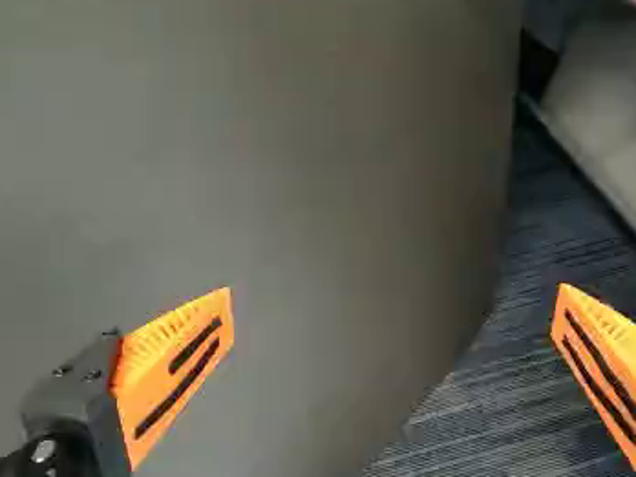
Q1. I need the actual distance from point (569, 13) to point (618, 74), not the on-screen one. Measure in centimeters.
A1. 36.8 centimeters

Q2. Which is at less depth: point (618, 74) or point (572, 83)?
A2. point (618, 74)

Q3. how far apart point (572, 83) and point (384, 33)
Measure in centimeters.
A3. 131.9 centimeters

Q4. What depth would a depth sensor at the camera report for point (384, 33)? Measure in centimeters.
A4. 41.7 centimeters

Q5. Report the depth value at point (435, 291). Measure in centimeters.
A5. 80.1 centimeters

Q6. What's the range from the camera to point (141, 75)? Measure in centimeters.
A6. 30.3 centimeters

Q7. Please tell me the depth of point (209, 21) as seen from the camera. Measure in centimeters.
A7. 31.0 centimeters

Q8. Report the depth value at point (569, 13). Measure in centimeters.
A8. 136.9 centimeters

